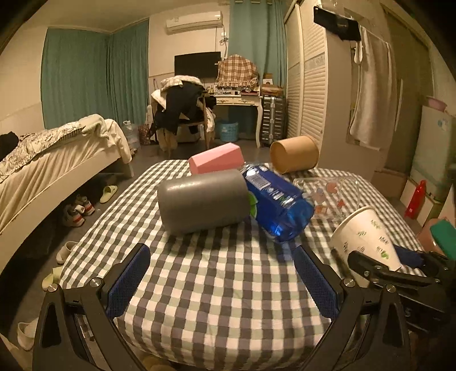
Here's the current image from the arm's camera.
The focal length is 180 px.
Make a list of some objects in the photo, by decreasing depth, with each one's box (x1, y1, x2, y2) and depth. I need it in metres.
blue trash bin: [220, 122, 239, 142], 2.378 m
clear plastic container: [122, 120, 140, 150], 2.222 m
silver suitcase: [260, 96, 286, 145], 2.105 m
black monitor: [174, 52, 221, 78], 2.083 m
brown cylinder: [270, 136, 319, 174], 0.339 m
pink block: [188, 143, 245, 175], 0.329 m
gray cylinder: [158, 170, 250, 234], 0.190 m
blue plastic bottle: [242, 164, 314, 243], 0.177 m

